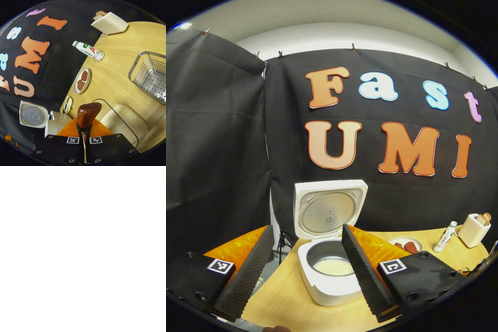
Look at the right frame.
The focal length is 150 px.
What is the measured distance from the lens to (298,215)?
0.412 m

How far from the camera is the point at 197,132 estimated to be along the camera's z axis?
405mm

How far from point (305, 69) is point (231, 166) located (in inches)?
36.66

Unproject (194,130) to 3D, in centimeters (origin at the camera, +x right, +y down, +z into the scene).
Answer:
(-54.7, -17.1, 38.7)

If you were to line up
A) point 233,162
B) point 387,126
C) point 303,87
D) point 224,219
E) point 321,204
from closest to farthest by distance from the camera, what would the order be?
point 321,204, point 224,219, point 233,162, point 387,126, point 303,87

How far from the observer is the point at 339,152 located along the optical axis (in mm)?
865

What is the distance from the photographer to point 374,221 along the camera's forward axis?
798mm

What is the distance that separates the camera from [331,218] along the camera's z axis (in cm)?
47.9

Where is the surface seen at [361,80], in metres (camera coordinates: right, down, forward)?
(0.213, -0.609, 0.783)

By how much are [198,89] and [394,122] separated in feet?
3.323

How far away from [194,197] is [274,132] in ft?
2.383

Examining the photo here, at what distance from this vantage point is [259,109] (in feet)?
2.846

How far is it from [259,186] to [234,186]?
235mm

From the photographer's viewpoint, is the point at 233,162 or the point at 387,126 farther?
the point at 387,126

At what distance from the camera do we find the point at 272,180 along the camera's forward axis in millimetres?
989

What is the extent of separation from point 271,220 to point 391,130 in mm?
1102

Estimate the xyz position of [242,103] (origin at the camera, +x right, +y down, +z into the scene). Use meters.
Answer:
(-0.521, -0.439, 0.689)

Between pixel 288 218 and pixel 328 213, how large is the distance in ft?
2.257

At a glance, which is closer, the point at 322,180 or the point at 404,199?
the point at 404,199

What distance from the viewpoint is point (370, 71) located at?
759 mm

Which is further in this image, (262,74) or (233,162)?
(262,74)

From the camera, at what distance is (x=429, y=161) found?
2.286 feet

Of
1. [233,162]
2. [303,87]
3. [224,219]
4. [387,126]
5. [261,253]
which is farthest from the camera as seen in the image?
[303,87]
